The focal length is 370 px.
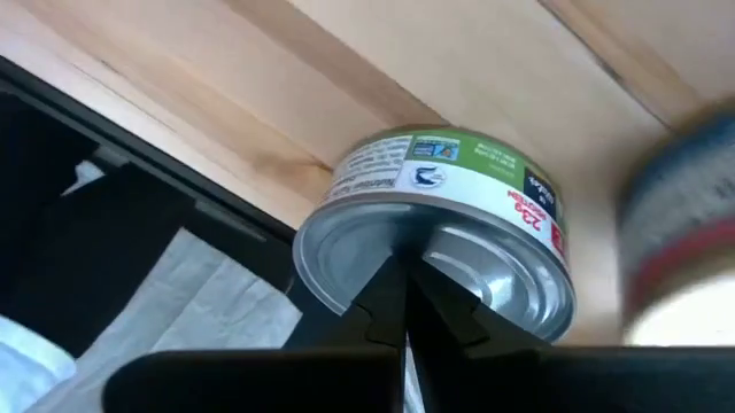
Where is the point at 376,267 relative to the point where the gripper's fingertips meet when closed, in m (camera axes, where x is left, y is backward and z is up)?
(0.010, -0.006, 0.000)

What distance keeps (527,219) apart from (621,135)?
3.5 cm

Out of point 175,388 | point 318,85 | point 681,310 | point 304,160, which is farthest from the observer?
point 304,160

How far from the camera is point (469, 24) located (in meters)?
0.088

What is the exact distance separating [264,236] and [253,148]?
57 mm

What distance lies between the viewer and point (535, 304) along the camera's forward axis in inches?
4.25

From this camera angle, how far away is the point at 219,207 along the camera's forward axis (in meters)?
0.176

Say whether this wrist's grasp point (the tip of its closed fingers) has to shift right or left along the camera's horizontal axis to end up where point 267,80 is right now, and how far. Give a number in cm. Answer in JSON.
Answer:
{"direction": "left", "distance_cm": 4.4}

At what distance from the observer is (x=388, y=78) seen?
105mm

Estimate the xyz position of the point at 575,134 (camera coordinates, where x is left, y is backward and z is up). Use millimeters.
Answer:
(-56, -102, 20)

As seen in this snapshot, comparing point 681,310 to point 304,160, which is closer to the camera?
point 681,310

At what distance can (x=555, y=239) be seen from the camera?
3.92 inches

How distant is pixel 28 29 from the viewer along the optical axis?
128 mm

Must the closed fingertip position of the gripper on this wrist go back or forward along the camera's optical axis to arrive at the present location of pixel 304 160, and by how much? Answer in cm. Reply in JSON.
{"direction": "forward", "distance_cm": 3.0}

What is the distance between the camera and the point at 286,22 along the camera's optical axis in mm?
101

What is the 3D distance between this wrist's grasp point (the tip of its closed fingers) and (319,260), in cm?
2.9

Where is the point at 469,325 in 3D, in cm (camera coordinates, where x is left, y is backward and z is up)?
(-1.7, -6.5, -2.0)

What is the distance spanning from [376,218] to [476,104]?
1.67 inches

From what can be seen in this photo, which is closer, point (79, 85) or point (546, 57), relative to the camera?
point (546, 57)

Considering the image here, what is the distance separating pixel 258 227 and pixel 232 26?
9.8 cm

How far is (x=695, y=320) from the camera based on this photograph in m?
0.084

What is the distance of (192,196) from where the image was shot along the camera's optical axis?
17.7 centimetres

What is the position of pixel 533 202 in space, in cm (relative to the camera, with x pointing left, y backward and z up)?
(-4.3, -10.0, 0.2)

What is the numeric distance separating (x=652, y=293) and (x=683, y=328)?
0.012 meters

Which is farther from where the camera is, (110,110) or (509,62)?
(110,110)

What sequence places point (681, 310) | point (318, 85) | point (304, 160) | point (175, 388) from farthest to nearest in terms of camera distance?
point (304, 160)
point (318, 85)
point (681, 310)
point (175, 388)
